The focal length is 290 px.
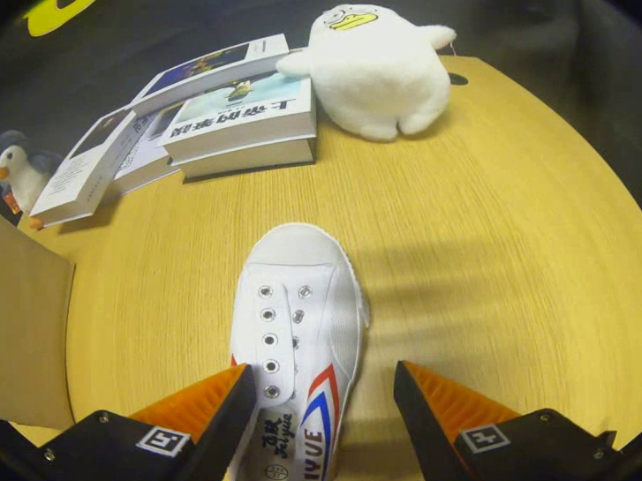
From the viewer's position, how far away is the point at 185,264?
258 mm

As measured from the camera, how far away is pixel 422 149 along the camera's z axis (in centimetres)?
28.1

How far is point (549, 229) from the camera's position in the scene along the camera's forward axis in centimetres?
20.8

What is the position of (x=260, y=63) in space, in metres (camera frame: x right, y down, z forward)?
(-0.079, -0.263, 0.303)

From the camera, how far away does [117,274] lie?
27.1 cm

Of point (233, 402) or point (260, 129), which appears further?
point (260, 129)

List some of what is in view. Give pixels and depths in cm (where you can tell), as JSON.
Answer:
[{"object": "brown panel", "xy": [12, 330]}, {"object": "books", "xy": [211, 119], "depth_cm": 26.8}, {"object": "shoe", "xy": [299, 326], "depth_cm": 16.0}, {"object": "penguin toy", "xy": [17, 172]}]

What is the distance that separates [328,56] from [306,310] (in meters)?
0.279

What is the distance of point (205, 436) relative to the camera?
74mm

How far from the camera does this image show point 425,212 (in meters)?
0.239

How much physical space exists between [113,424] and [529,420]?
0.148 meters

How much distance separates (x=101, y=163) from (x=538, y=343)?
0.536 metres

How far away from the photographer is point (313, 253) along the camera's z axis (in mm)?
184

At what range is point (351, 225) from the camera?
24.5 cm

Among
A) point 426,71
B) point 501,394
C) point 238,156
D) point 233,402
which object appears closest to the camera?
point 233,402

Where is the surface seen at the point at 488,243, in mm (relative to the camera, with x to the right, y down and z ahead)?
(139, 0, 213)

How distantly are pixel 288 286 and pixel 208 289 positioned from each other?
0.103m

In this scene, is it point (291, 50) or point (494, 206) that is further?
point (291, 50)
